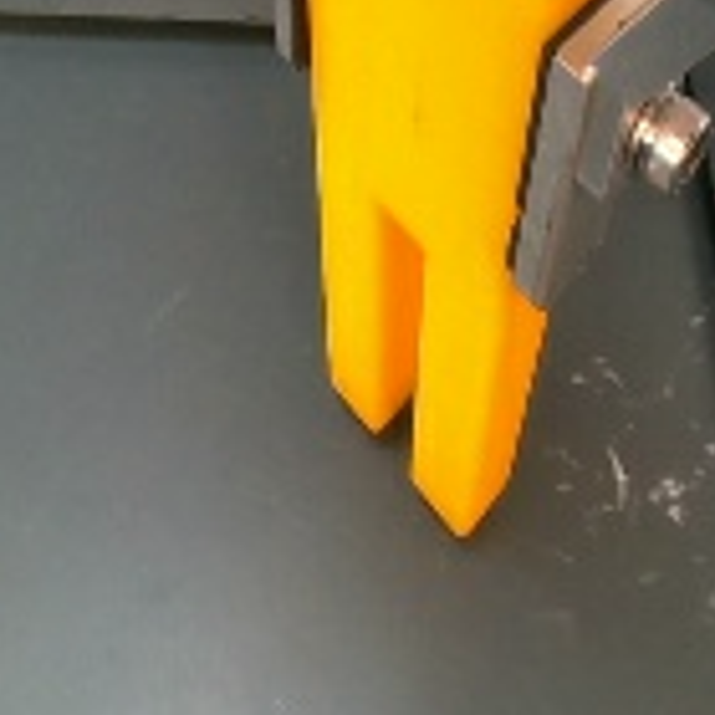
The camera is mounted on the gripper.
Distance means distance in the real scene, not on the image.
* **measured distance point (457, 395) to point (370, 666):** 6 cm
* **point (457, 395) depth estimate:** 17 cm
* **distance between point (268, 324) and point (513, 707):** 11 cm
